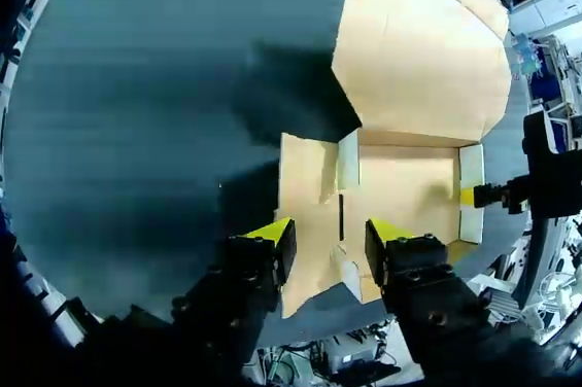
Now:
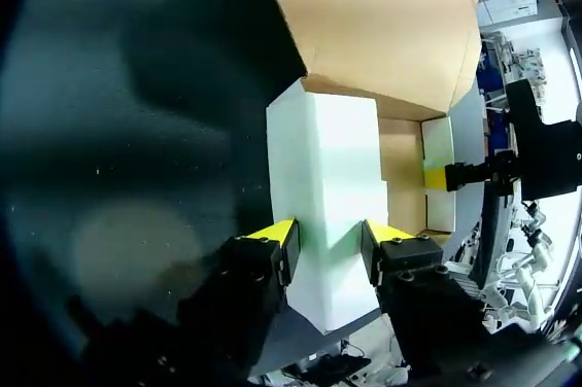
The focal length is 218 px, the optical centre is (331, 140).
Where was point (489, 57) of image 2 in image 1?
[546, 63]
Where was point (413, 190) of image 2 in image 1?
[448, 206]
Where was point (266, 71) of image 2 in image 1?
[335, 119]
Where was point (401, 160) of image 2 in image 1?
[438, 181]
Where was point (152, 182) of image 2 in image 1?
[258, 193]
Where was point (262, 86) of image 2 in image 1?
[332, 131]
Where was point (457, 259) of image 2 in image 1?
[506, 278]
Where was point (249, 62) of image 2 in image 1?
[323, 113]
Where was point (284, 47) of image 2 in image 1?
[347, 100]
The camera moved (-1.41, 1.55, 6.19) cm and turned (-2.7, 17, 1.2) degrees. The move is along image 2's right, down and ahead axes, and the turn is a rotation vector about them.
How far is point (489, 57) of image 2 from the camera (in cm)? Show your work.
In image 1: (546, 63)
Lens distortion: too large to triangulate
Estimated depth ≈ 329.6 cm
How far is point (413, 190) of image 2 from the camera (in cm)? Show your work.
In image 1: (448, 206)
Lens distortion: too large to triangulate
Estimated depth ≈ 22.2 cm
